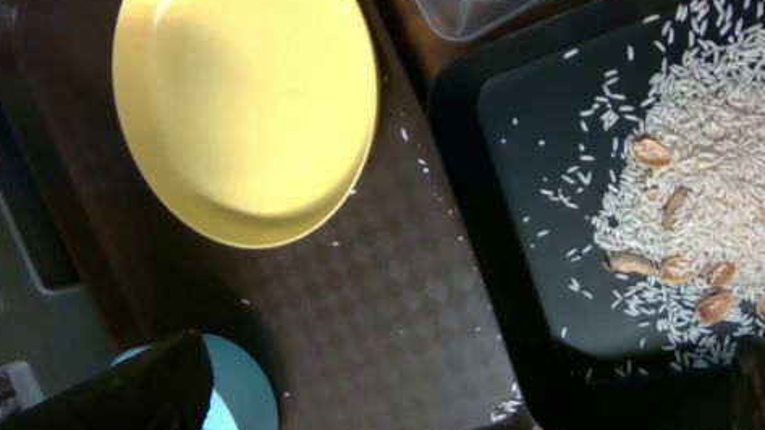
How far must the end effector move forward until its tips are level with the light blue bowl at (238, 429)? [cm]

around 14.4 cm

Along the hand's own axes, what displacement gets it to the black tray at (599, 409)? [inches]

2.7 in right, then 5.5 in down, then 4.8 in forward

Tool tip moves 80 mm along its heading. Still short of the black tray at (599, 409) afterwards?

yes

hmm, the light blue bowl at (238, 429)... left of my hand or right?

left

